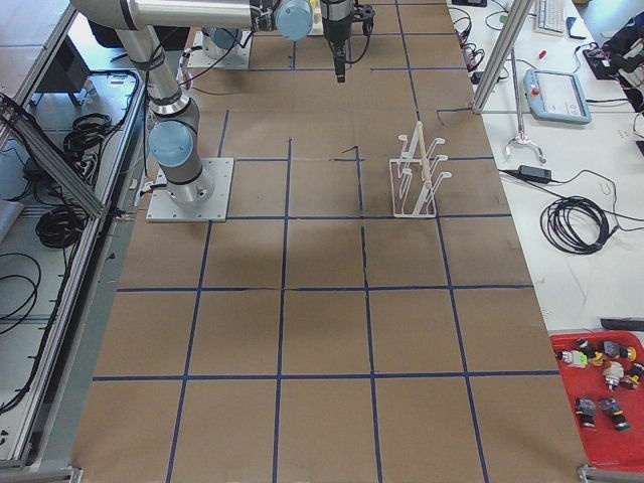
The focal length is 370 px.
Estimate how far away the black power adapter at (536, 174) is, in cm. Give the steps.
Endpoints: (520, 171), (552, 176)
Actual size ≈ 11.4 cm
Size in pixels = √((552 − 520)² + (176 − 171)²) = 32 px
Distance = focal length × actual size ÷ size in pixels = 370 × 11.4 ÷ 32 = 131.8 cm
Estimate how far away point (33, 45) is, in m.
1.579
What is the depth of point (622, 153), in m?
1.396
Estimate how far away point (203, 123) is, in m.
1.388
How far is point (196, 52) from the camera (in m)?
1.568
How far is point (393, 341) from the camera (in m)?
0.985
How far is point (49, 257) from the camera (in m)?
1.855
